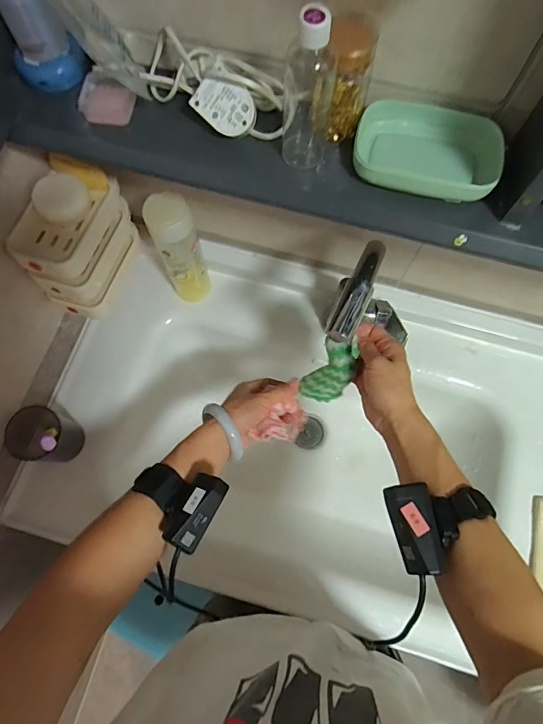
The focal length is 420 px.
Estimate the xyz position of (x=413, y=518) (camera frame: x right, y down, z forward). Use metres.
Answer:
(0.115, 0.127, 0.341)

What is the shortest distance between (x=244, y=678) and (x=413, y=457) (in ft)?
0.861

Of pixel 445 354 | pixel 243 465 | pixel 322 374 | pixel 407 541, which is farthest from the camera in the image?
pixel 243 465

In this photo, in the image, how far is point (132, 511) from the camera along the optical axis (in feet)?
1.288

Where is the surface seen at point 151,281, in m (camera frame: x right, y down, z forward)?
(-0.197, -0.133, 0.694)

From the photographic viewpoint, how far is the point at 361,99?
37.0 centimetres

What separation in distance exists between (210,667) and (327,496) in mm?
403

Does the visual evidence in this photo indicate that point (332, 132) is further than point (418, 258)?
No

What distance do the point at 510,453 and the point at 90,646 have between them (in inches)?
23.86

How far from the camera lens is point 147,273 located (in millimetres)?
694

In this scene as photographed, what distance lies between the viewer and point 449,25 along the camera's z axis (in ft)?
1.067

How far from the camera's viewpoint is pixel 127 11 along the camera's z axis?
1.271ft

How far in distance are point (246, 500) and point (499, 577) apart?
0.518m

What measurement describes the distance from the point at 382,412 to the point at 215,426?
0.180 m

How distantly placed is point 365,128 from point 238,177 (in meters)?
0.126

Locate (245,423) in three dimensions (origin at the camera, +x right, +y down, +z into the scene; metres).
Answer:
(-0.031, 0.072, 0.490)

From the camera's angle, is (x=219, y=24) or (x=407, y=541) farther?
(x=219, y=24)

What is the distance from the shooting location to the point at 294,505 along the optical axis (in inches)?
30.82

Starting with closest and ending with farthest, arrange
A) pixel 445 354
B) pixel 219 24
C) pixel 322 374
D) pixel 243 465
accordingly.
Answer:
pixel 219 24 → pixel 322 374 → pixel 445 354 → pixel 243 465

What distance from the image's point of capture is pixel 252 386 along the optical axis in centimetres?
54.1

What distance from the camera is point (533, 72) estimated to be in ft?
1.105

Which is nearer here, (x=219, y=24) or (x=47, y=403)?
(x=219, y=24)

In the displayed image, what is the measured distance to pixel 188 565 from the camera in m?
0.732
